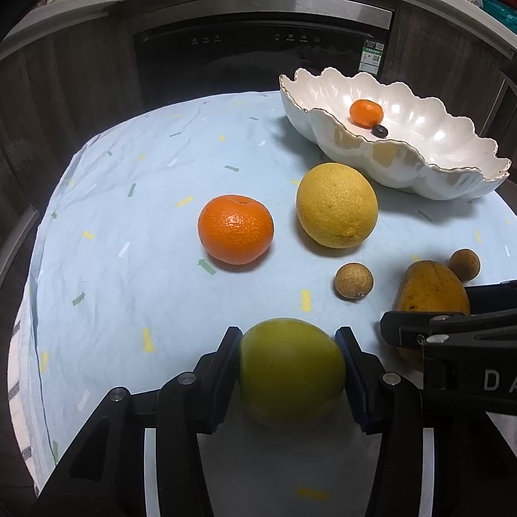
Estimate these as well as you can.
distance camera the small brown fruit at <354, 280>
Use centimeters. 13.7
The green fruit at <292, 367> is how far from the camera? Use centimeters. 7.9
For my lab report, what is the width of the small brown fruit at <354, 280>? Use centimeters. 2.3
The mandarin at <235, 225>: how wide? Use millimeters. 45
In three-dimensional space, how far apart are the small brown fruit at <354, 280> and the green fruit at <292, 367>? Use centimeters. 7.3
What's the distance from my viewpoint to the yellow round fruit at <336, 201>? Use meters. 0.133
